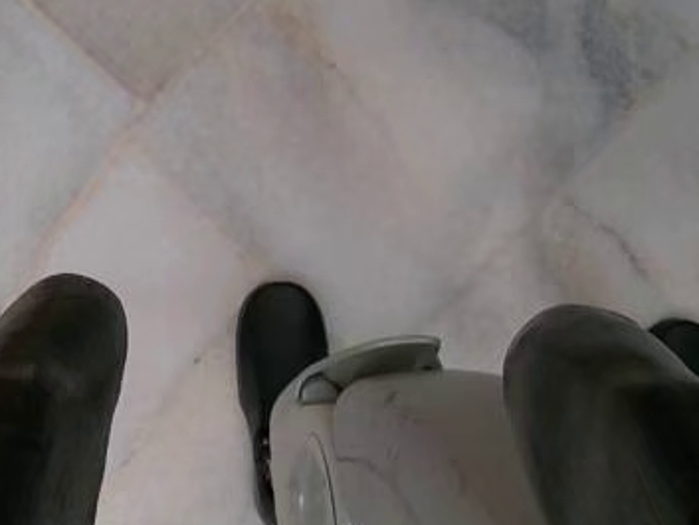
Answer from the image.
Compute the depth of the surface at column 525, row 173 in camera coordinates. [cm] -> 65.9 cm
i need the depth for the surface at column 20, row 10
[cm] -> 60.2 cm
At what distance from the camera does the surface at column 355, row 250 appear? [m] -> 0.640 m
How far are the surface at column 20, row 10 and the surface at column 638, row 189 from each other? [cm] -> 50.4 cm
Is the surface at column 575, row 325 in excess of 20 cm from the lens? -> No
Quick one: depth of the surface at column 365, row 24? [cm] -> 64.0 cm
